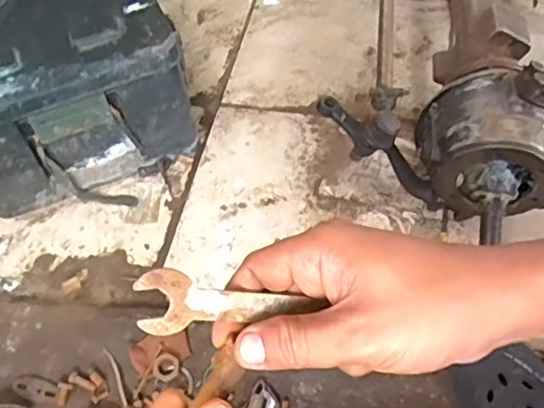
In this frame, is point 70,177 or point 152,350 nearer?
point 152,350

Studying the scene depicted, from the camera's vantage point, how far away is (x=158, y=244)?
2.879ft

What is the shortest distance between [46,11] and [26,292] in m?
0.421

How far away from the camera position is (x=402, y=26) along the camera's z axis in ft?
3.643

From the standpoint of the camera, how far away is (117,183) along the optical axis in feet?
3.075

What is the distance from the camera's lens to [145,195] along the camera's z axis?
3.034 feet

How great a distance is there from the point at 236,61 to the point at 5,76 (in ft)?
1.426

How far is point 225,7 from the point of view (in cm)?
116.4

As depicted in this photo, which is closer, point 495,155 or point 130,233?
point 495,155

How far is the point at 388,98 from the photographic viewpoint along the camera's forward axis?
754 millimetres

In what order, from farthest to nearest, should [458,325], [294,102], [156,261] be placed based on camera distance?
1. [294,102]
2. [156,261]
3. [458,325]

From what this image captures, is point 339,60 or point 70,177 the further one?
point 339,60

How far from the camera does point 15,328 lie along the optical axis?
772 millimetres

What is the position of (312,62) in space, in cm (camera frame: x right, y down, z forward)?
(7.5, -26.2, 107.1)

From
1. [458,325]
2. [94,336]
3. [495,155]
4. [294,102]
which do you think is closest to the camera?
[458,325]

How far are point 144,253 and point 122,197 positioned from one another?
11.3 centimetres

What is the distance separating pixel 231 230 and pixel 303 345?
2.032ft

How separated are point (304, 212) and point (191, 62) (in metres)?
0.397

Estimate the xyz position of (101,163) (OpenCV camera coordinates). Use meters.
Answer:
(-0.273, -0.065, 0.918)

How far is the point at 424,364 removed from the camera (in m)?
0.248

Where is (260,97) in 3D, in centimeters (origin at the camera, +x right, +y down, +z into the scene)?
(-2.1, -18.9, 102.6)

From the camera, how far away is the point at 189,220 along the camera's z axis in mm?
892

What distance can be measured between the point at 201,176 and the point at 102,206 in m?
0.165
